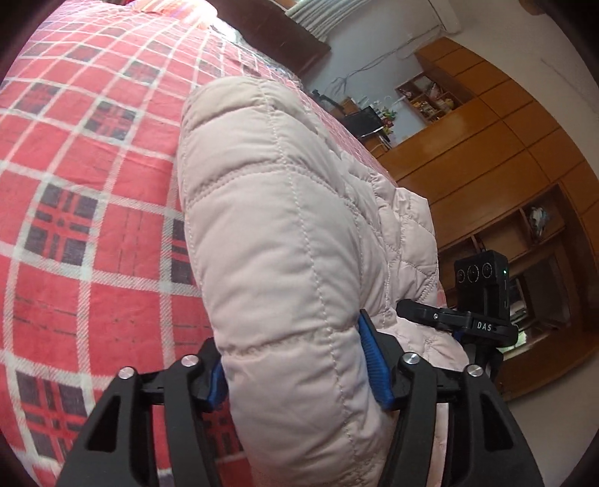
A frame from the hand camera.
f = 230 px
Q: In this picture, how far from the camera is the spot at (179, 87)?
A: 18.5 cm
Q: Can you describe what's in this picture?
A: A black two-jaw gripper with blue pads holds a pale pink quilted item over a red checked bed, with wooden cabinets in the background.
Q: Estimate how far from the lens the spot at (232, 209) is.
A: 7.9 cm
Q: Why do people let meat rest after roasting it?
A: Resting helps the meat keep its juices when it's cut.
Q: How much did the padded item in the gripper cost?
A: Can't tell from the photo
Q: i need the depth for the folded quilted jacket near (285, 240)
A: 8.0 cm
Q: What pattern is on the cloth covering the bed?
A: A plaid check pattern
